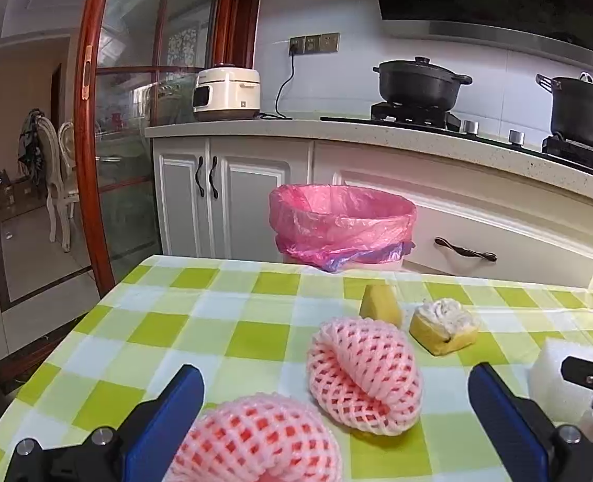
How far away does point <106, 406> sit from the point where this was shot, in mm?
Close to 212 millimeters.

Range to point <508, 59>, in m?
Depth: 0.804 meters.

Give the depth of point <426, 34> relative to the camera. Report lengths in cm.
89.7 centimeters, roughly.

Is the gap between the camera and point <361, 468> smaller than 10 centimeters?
No.

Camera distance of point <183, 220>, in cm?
Roughly 114.0 centimeters.

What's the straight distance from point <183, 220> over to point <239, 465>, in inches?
About 43.7 inches, straight-line.

